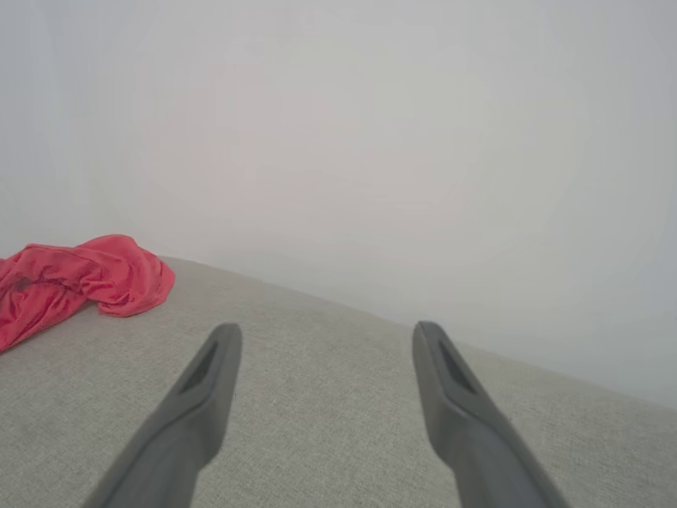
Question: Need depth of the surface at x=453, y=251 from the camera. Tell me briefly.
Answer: Somewhere near 0.549 m.

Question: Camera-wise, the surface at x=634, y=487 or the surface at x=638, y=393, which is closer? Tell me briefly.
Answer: The surface at x=634, y=487, by the look of it.

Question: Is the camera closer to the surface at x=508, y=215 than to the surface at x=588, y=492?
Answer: nope

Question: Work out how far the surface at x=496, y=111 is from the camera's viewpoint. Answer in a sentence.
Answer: The depth is 0.474 m.

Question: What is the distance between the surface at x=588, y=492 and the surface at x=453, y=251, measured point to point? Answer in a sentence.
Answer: I get 0.326 m.

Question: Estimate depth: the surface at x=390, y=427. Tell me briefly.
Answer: 0.304 m, roughly.

